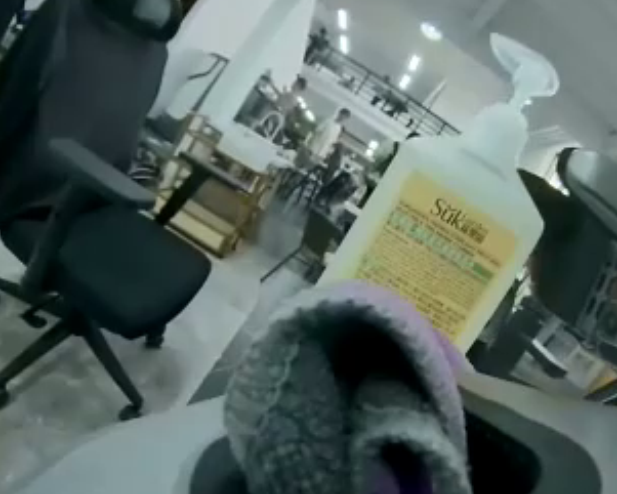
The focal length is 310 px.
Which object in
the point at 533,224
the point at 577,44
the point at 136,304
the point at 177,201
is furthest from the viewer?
the point at 577,44

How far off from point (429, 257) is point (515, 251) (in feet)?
0.163

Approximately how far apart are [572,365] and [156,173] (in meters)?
5.130

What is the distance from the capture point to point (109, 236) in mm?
892

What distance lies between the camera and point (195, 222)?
225.5 centimetres

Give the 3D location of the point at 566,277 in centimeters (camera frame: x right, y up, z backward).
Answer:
(18.0, -2.7, -17.2)

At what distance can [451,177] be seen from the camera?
0.154 m

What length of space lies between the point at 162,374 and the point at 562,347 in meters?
4.326

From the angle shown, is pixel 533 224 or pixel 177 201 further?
pixel 177 201

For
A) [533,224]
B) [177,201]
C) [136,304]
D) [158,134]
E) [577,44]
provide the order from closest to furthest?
[533,224] → [136,304] → [177,201] → [577,44] → [158,134]

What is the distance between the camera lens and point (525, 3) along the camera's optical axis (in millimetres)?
1610

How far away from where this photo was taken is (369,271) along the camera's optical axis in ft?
0.579

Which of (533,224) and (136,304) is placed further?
(136,304)

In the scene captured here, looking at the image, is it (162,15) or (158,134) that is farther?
(158,134)

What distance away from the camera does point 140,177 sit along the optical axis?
8.314 feet

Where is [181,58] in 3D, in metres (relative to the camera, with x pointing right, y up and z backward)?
(-1.386, 1.881, -2.857)

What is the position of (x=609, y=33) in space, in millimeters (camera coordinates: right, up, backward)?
(2109, 1542, -1252)

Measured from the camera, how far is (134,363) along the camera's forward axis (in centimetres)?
113.5

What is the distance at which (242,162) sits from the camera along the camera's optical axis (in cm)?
208.6

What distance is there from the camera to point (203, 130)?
91.20 inches

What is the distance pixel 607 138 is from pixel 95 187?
404.3 centimetres

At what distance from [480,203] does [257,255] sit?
256.7 cm

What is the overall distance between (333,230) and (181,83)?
2.496 meters
